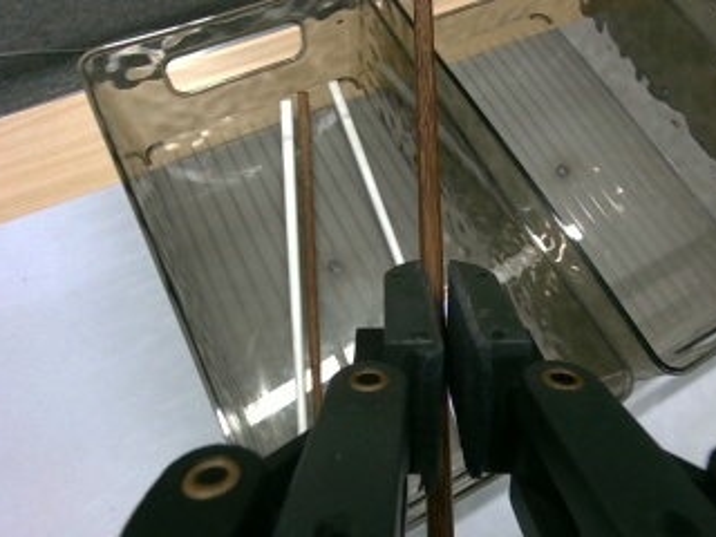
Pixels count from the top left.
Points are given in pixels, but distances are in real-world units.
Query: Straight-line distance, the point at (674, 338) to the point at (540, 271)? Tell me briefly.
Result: 110 mm
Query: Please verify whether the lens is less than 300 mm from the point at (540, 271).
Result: Yes
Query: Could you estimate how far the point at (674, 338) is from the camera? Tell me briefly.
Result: 272 mm.
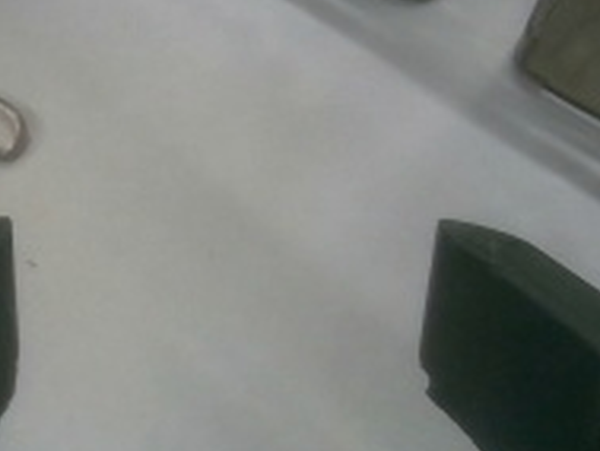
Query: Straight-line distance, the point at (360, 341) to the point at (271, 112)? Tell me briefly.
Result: 77 mm
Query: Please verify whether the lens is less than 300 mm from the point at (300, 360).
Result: Yes
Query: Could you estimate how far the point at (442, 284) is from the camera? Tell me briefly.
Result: 100 mm.
